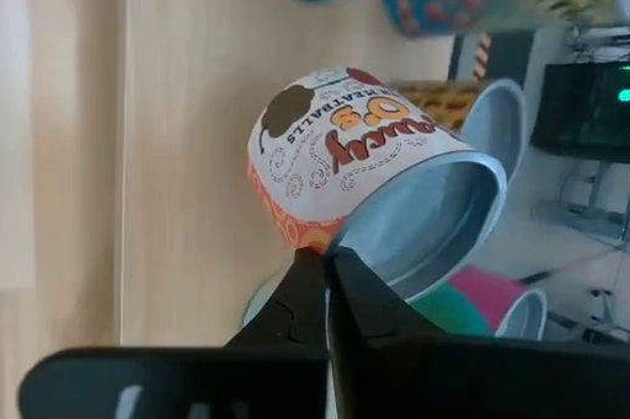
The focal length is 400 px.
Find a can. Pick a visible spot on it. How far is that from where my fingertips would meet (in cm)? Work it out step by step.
Where the fingertips would meet: pixel (316, 271), depth ≈ 10.9 cm
Can: pixel (373, 183), depth ≈ 9.8 cm
Forward = object depth - fingertip depth = 9.8 - 10.9 = -1.1 cm
Right of the fingertips ≈ 1.3 cm
Down from the fingertips ≈ -2.3 cm
Distance = √(forward² + right² + down²) = √((-1.1)² + 1.3² + (-2.3)²) = 2.9 cm
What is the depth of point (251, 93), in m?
0.17
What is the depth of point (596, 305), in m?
2.90
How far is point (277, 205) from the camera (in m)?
0.12
